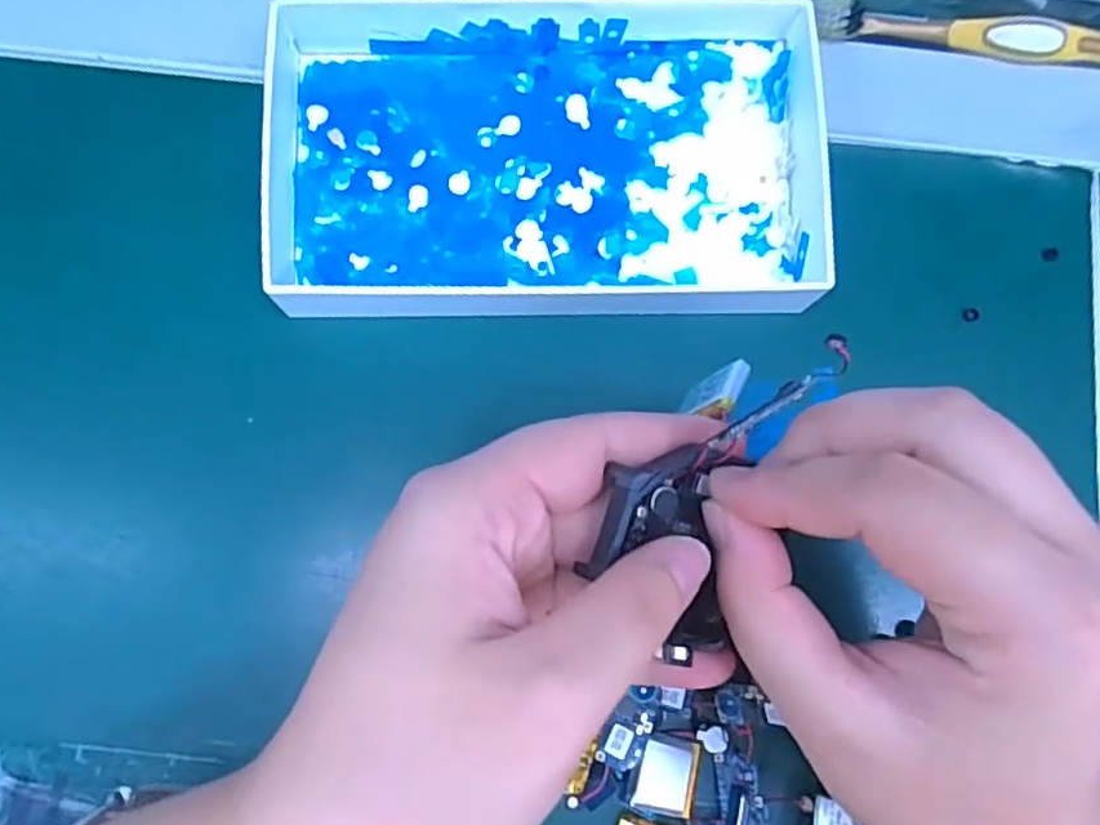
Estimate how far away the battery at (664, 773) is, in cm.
23.2
